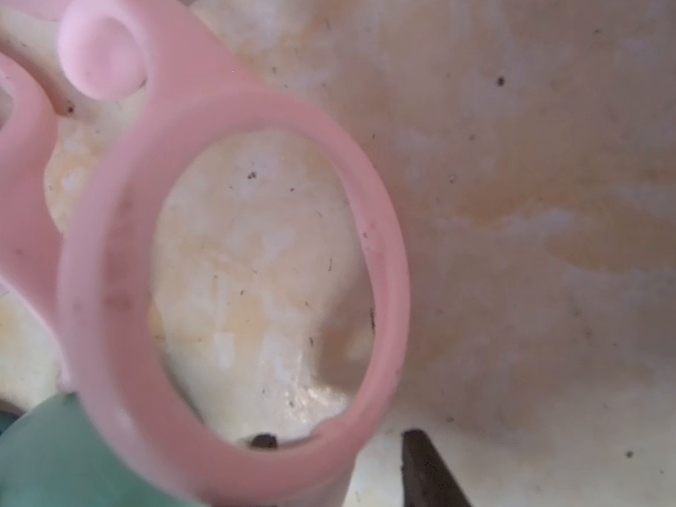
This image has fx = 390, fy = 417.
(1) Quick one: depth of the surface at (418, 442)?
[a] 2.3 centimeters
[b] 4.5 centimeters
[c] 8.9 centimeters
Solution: c
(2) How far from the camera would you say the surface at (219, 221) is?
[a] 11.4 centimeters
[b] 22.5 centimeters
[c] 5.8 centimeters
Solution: a
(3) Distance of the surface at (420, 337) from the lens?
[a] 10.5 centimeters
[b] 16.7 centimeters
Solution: a
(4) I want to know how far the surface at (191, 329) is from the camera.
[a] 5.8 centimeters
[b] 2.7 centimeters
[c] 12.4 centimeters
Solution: c
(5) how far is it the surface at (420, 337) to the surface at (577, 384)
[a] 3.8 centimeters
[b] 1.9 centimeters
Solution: a
